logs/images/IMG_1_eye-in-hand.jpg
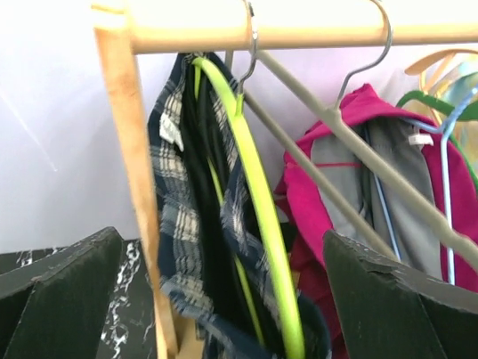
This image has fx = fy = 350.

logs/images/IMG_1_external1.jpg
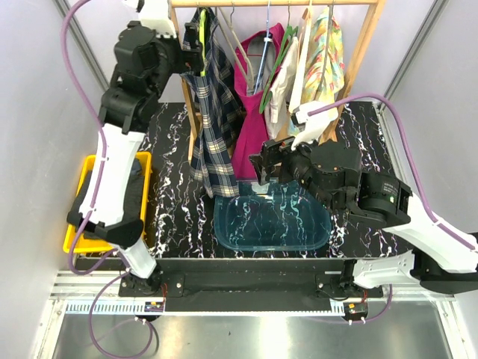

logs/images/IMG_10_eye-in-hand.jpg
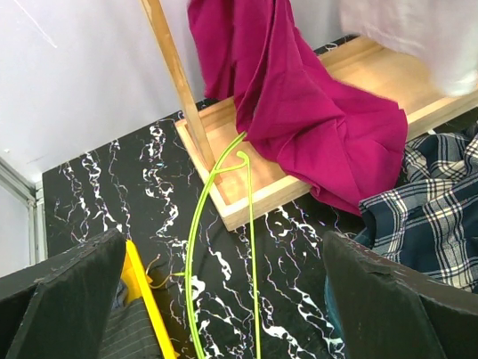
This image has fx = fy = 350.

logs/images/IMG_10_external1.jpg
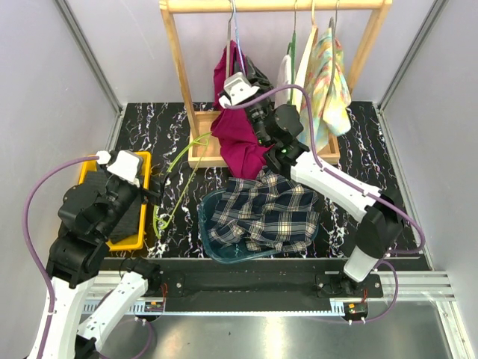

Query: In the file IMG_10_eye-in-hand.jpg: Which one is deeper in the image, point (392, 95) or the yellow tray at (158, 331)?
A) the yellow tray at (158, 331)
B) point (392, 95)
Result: B
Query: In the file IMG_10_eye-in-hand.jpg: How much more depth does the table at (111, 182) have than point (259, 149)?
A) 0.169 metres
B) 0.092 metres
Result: B
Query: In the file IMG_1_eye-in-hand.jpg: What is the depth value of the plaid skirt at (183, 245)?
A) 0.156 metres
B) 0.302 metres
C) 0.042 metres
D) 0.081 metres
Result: B
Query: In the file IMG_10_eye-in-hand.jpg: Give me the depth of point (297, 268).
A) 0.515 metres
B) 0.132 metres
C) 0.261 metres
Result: A
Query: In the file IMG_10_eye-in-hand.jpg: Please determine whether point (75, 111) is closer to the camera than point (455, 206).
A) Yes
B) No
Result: B
